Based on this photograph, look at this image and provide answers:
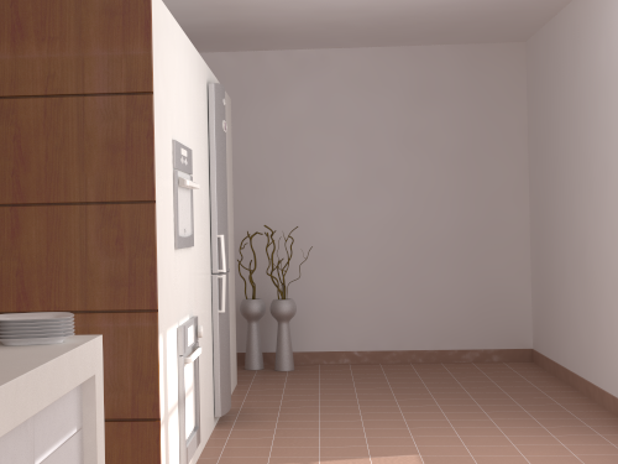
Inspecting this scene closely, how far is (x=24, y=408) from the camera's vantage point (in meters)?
2.29

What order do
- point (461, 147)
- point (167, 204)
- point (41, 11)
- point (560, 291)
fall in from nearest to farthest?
point (41, 11)
point (167, 204)
point (560, 291)
point (461, 147)

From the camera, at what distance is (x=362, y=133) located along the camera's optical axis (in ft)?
28.6

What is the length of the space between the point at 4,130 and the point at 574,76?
4.23 meters

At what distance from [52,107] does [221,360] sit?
2.41 meters

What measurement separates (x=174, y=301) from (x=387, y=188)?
4417mm

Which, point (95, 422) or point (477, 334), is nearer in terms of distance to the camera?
point (95, 422)

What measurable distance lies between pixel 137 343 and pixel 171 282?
443 millimetres

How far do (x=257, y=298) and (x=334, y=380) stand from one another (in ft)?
3.52

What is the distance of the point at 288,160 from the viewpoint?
8.71m

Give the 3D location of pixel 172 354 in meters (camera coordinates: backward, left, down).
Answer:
(-4.38, 0.55, 0.49)

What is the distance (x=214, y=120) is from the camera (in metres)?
6.00

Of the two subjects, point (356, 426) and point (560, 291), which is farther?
point (560, 291)

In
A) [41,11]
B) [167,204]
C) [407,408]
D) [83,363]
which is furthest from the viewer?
[407,408]

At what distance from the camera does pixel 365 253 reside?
8714mm

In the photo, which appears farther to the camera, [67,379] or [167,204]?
[167,204]

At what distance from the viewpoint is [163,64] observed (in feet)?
14.1

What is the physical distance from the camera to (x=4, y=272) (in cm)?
401

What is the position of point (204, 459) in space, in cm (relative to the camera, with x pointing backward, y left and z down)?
(-519, 50, 108)

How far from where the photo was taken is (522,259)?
28.5 ft

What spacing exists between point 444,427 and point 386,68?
3.61 meters

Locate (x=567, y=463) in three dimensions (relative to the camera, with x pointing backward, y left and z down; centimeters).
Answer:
(-505, -117, 104)

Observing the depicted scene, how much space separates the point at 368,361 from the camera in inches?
343
